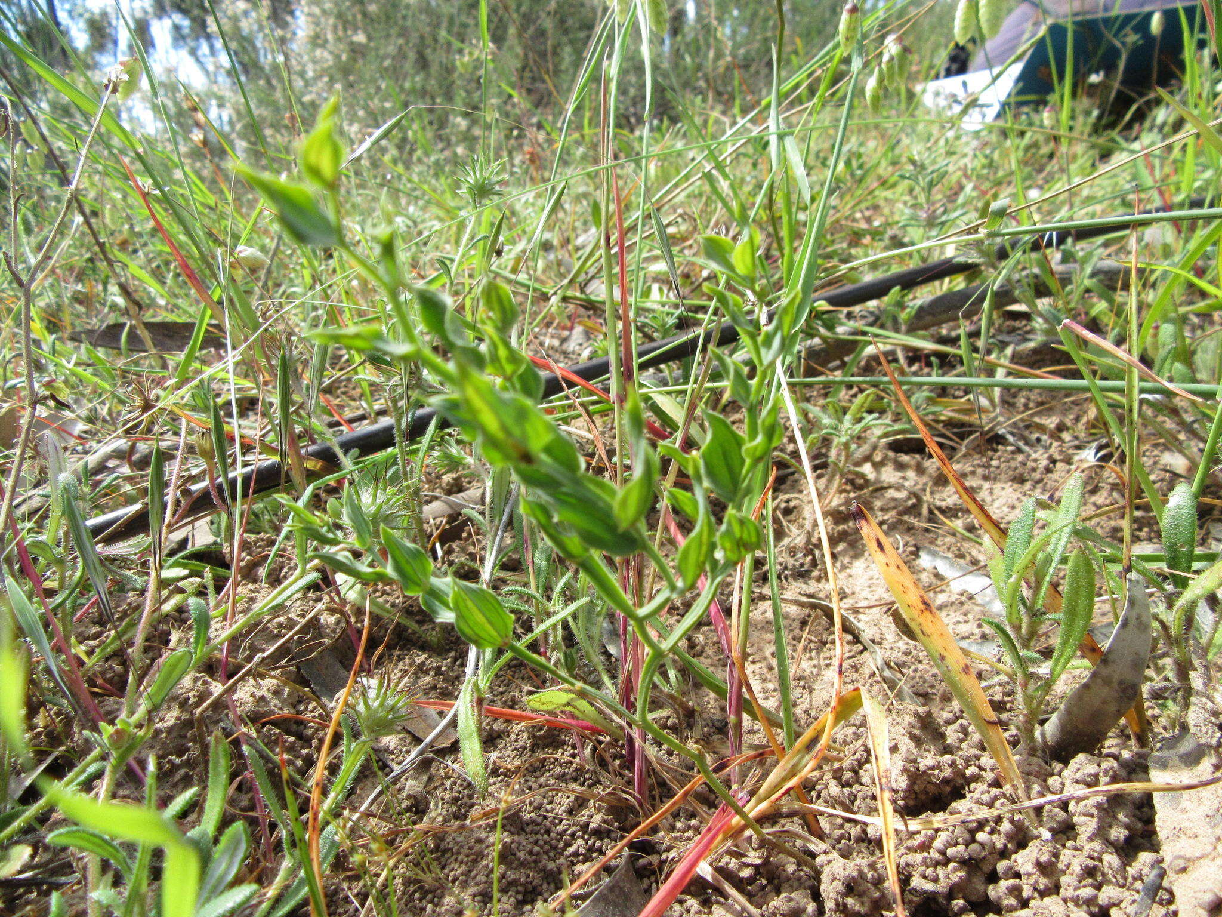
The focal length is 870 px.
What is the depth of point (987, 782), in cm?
14.5
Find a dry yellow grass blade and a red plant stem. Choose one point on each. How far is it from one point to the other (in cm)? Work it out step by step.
Dry yellow grass blade: at (996, 531), depth: about 16.7 cm
Red plant stem: at (725, 648), depth: about 14.8 cm
Difference in the image plane: about 5.7 cm
Depth difference = 16.7 - 14.8 = 1.9 cm
Total distance = sqrt(difference in the image plane^2 + depth difference^2) = sqrt(5.7^2 + 1.9^2) = 6.0 cm
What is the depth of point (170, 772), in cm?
15.4
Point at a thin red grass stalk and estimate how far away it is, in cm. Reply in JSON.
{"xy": [623, 289], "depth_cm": 15.9}
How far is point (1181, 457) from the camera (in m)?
0.210
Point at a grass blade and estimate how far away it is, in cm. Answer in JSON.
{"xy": [938, 646], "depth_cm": 14.5}
